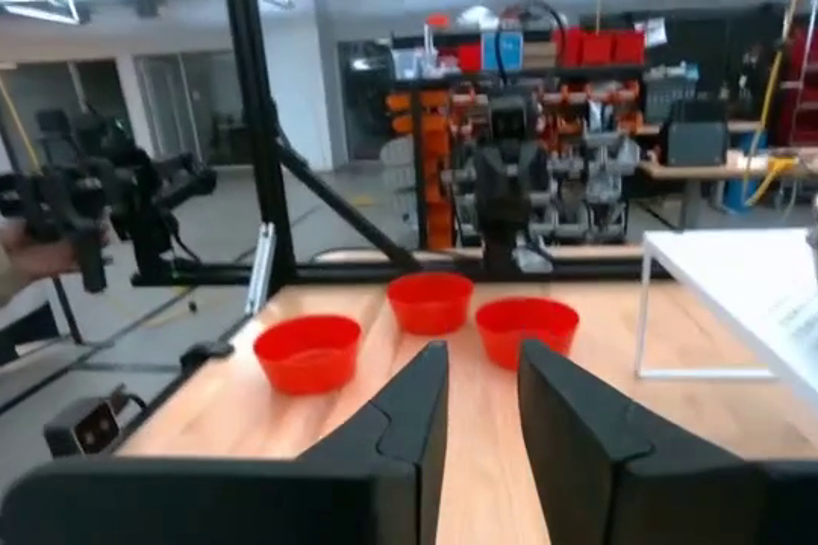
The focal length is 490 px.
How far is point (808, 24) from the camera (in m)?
2.69
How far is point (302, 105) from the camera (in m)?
4.37
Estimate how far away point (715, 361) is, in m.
0.53
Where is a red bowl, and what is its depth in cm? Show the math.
Location: (514, 318)
Edge pixels: (483, 341), (578, 315)
Size in pixels = √((578 - 483)² + (341 - 315)²) = 98 px
Real size ≈ 11.8 cm
Distance = focal length · real size / size in pixels = 490 · 11.8 / 98 = 59.0 cm
